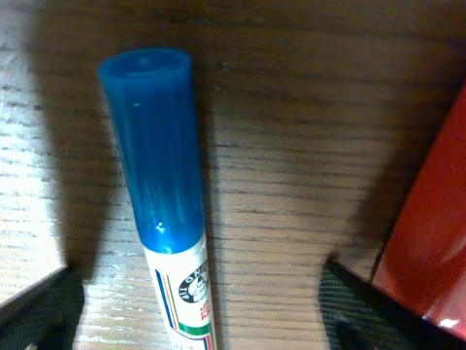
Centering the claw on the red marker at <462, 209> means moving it 4.9 cm right and 4.1 cm up.
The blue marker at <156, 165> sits 5.5 cm from the gripper's fingertips.
